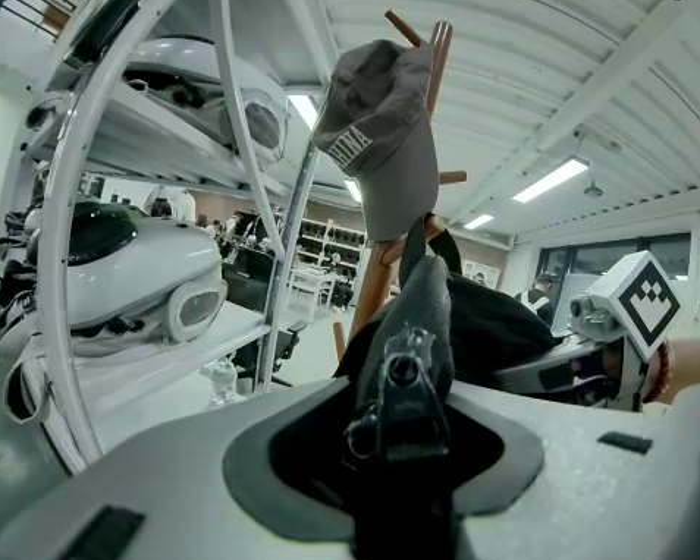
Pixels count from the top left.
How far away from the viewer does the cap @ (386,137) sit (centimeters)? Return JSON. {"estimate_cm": 18}
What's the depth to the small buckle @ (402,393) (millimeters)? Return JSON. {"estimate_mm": 74}
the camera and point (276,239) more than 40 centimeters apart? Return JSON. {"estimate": true}
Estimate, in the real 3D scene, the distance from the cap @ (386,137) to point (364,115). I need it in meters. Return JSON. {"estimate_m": 0.04}
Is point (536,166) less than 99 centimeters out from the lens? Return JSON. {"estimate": false}
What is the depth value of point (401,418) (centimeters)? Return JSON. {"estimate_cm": 7}
